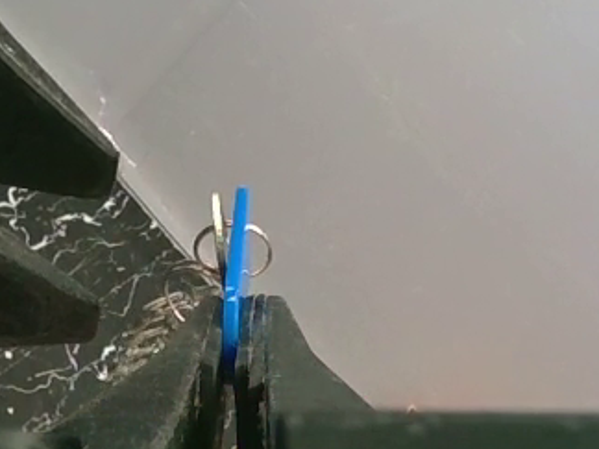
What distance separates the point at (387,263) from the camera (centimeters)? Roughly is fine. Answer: 76
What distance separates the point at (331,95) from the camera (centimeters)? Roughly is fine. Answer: 72
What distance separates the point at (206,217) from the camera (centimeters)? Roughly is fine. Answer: 82
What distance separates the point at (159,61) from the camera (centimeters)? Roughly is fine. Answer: 77
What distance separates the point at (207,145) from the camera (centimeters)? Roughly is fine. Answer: 79
